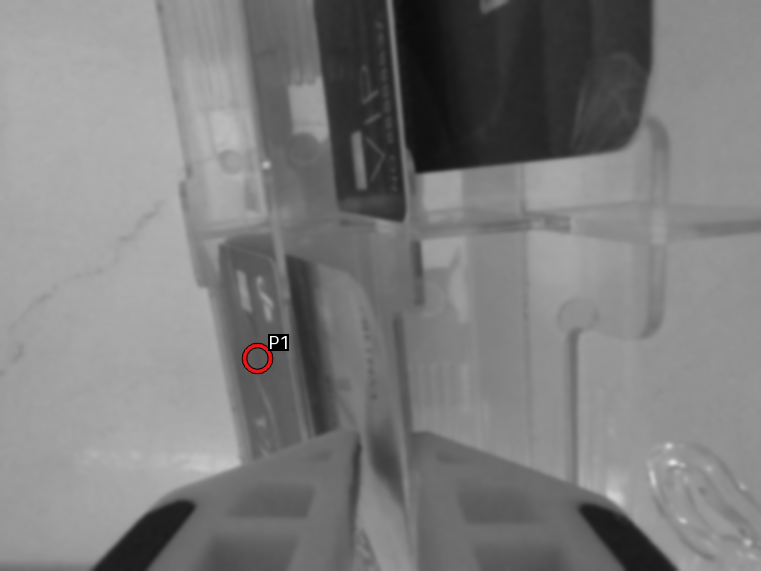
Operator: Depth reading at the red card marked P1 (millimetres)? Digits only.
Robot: 124
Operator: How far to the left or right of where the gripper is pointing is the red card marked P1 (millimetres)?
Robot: 34 left
